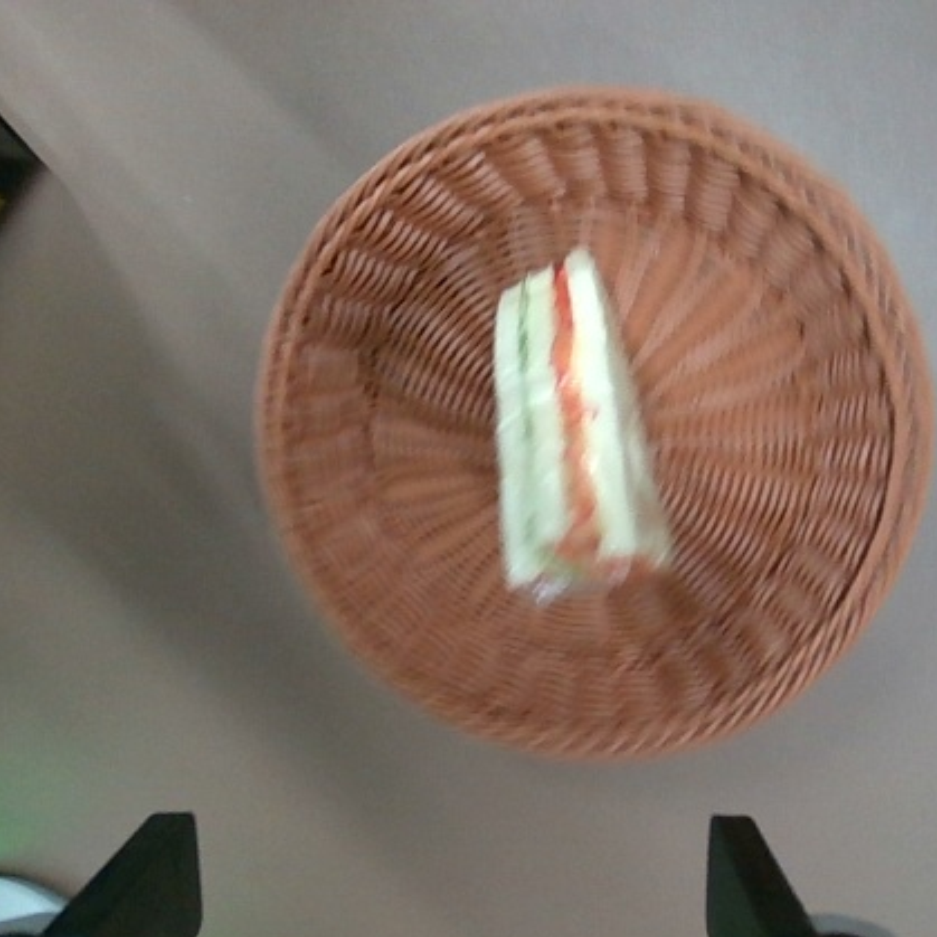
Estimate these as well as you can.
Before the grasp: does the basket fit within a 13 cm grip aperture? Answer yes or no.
No
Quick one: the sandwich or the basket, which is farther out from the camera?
The basket
